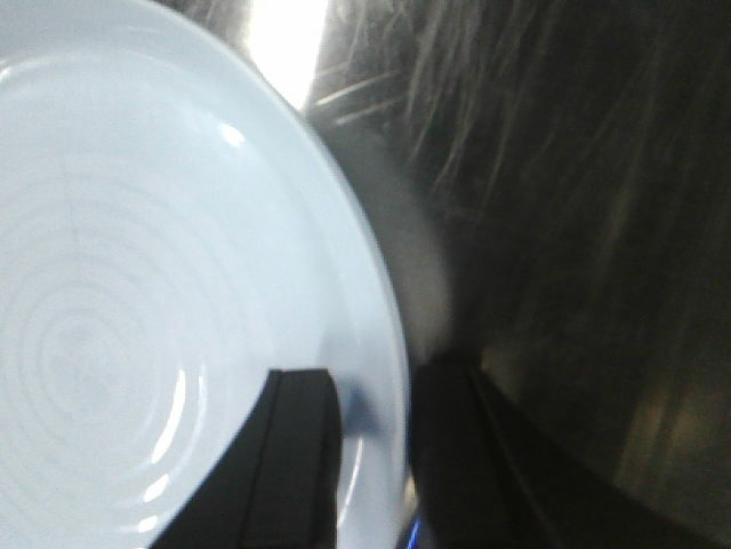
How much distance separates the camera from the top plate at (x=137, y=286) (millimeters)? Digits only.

153

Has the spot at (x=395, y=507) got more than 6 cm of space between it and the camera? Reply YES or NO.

YES.

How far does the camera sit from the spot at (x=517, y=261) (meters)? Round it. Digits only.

0.12

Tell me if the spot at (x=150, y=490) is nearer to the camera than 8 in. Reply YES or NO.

YES.

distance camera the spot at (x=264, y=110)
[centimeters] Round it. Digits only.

12

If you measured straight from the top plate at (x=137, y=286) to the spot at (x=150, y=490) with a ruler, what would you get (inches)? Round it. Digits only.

2

